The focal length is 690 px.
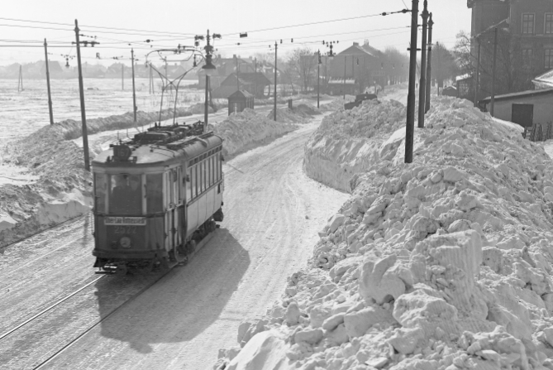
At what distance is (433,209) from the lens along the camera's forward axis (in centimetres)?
1305

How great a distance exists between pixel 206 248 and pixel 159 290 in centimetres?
397

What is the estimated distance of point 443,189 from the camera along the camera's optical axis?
1431 centimetres

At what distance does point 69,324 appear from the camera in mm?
13225

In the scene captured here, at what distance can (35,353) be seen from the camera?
466 inches

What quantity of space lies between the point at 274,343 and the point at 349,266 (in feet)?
9.12

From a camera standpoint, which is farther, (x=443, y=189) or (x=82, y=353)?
(x=443, y=189)

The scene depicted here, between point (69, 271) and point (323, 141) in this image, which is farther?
point (323, 141)

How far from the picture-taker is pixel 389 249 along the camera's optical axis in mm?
10897

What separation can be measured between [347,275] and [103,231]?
6756 millimetres

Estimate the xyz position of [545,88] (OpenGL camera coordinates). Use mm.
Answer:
(15610, 5560, -40423)

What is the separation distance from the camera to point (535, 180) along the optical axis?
1730 centimetres

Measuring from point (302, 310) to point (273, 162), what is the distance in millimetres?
26783

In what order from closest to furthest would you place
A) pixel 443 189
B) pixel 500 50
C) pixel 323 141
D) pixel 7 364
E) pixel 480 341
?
pixel 480 341
pixel 7 364
pixel 443 189
pixel 323 141
pixel 500 50

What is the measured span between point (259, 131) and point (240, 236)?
27628 mm

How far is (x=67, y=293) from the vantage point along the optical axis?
592 inches

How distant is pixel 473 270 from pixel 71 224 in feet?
50.7

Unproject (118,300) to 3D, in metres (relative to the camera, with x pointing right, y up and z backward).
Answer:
(-3.39, -2.46, -14.75)

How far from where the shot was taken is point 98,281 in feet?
52.5

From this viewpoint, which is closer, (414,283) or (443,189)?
(414,283)

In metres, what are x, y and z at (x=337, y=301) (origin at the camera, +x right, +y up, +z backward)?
(0.88, -1.67, -9.94)

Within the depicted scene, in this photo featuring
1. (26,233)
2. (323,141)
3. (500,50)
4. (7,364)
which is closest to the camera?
(7,364)

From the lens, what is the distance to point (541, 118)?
3888 centimetres
